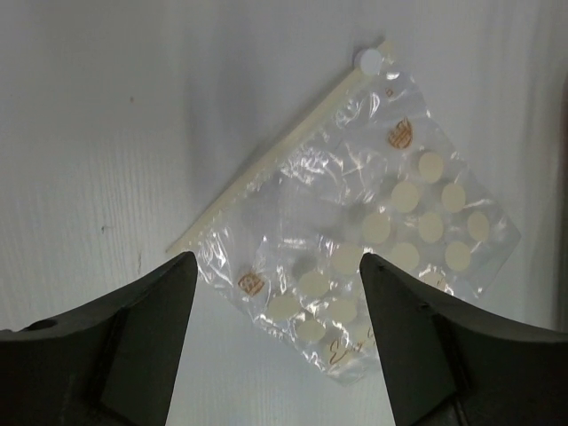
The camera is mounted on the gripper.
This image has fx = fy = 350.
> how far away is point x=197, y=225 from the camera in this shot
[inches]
The estimated depth of point x=197, y=225 from the camera is 9.0 in.
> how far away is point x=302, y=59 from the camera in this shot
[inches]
The estimated depth of point x=302, y=59 from the camera is 8.4 in.
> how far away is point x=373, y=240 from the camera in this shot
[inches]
The estimated depth of point x=373, y=240 from the camera is 10.3 in.
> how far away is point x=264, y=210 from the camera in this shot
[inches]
The estimated depth of point x=264, y=210 from the camera is 9.3 in.
